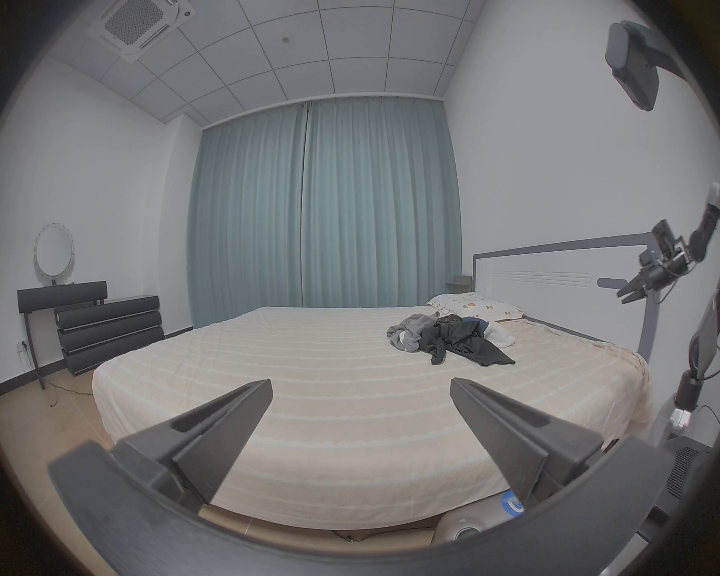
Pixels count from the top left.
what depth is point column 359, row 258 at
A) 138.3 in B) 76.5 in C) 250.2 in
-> B
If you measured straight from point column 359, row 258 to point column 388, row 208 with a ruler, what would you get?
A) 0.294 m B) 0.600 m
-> B
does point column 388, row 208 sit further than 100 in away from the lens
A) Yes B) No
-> B
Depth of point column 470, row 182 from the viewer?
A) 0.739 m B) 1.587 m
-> B
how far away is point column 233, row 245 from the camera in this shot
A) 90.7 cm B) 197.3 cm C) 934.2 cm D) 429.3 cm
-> B
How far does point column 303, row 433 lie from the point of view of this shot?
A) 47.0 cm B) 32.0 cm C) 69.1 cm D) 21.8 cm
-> B
